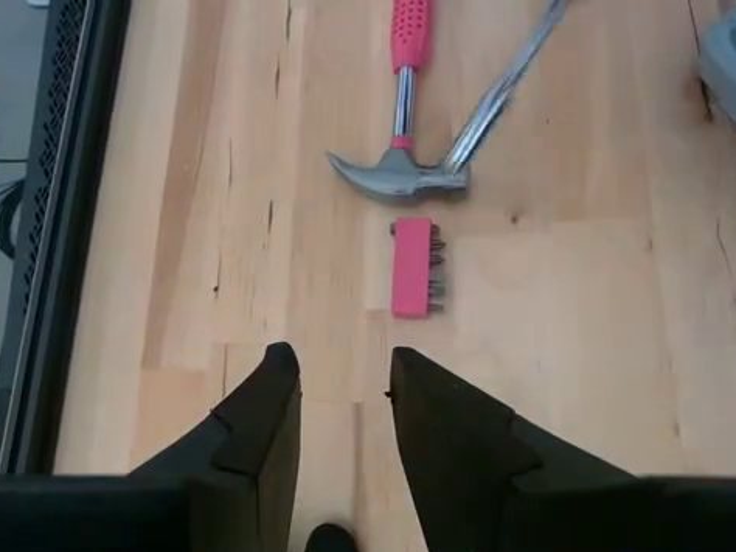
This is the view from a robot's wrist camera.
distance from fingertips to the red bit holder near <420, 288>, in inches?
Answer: approx. 5.6 in
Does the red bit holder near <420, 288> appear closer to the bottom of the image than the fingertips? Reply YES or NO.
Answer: NO
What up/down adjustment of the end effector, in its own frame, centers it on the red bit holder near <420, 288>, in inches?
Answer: 1.2 in down
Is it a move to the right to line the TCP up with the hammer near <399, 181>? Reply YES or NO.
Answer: YES
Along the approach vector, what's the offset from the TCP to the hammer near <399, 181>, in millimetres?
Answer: approx. 159 mm
